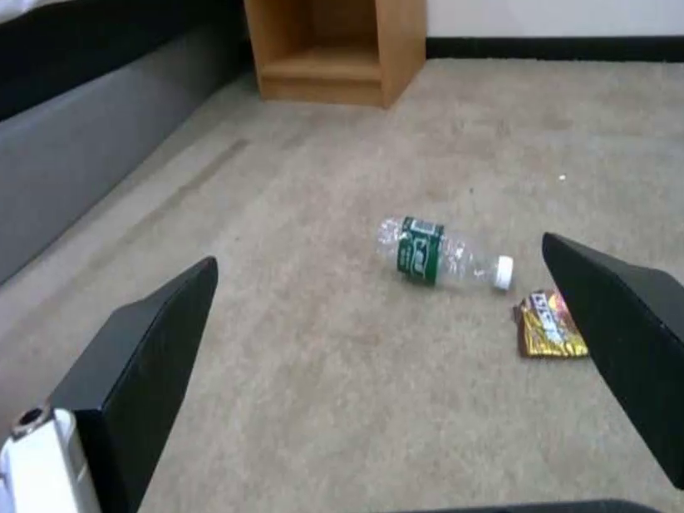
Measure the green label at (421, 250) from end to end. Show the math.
True size ≈ 5.4 cm
Opposite edges: (398, 247), (439, 254)
Apparent size = √((439 − 398)² + (254 − 247)²) = 42 px
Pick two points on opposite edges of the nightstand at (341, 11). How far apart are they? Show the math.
True size ≈ 49.4 cm
Opposite edges: (246, 11), (425, 11)
Apparent size = 425 − 246 = 179 px
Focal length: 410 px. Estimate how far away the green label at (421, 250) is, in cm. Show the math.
Depth = focal length × true size / apparent size = 410 × 5.4 / 42 = 52.7 cm
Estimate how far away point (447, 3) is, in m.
1.172
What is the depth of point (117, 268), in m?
0.697
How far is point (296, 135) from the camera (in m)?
0.987
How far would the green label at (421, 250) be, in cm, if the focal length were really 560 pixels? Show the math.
Depth = focal length × true size / apparent size = 560 × 5.4 / 42 = 72.0 cm
